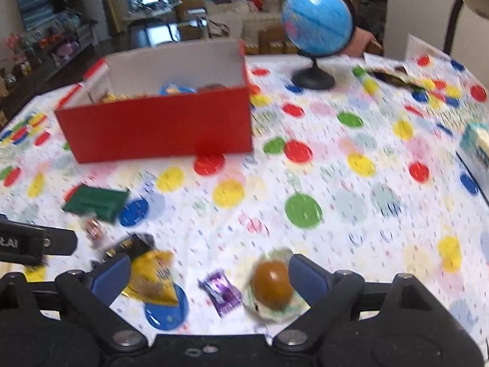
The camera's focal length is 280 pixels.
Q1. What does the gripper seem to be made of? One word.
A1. Plastic

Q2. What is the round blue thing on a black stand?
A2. It is a globe.

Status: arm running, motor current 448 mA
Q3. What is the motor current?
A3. 448 mA

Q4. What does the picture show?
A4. A robot gripper is over a table with a colorful dotted cloth, holding a red box, a globe, some wrapped candies and a round brownish-orange item.

